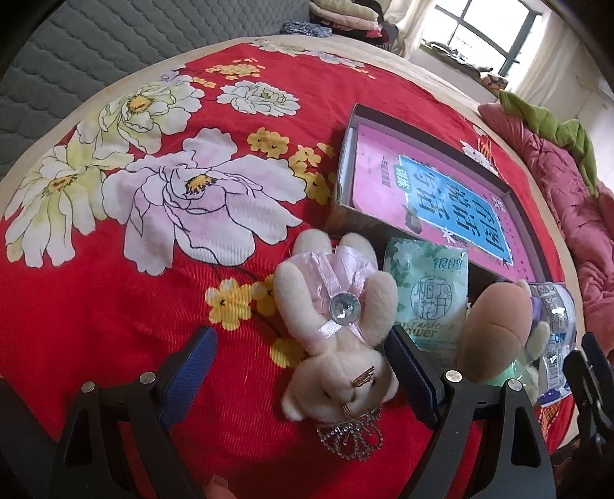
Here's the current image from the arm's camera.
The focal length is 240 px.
The green tissue pack at <429, 291> appears at a camera distance of 4.5 inches.
Looking at pixel <177, 292> and the brown-eared plush toy at <495, 329>, the camera sits closer to the brown-eared plush toy at <495, 329>.
For pixel <141, 380> versus the cream plush rabbit at <338, 326>, closer to the camera is pixel <141, 380>.
Measured in 3D, the distance from the red floral bedspread at <114, 307> to the cream plush rabbit at <338, 326> is 5.0 inches.
